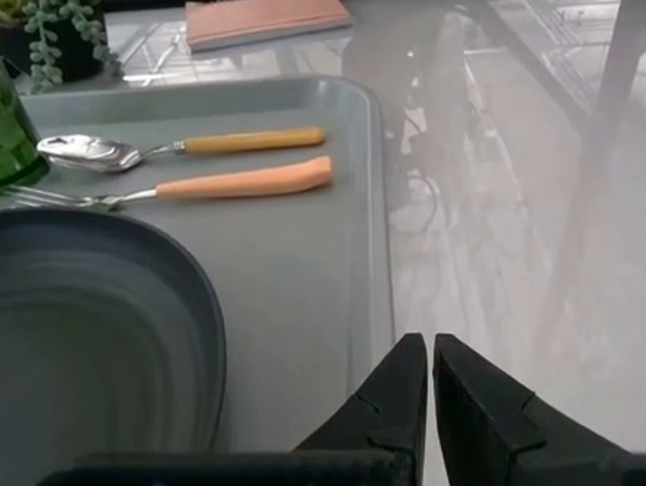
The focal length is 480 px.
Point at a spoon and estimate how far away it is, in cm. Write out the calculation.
Position in the image: (81, 152)
Opposite edges: (43, 155), (291, 147)
Span in the image = sqrt((291 - 43)**2 + (155 - 147)**2) = 248 px
Actual span ~ 16.2 cm
Depth = focal length * actual span / span in the image = 480 * 16.2 / 248 = 31.4 cm
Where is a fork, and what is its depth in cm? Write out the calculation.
Position in the image: (285, 179)
Opposite edges: (15, 203), (330, 172)
Span in the image = sqrt((330 - 15)**2 + (203 - 172)**2) = 317 px
Actual span ~ 20.6 cm
Depth = focal length * actual span / span in the image = 480 * 20.6 / 317 = 31.2 cm
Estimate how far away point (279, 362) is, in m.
0.213
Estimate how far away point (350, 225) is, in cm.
27.6
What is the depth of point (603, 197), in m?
0.286
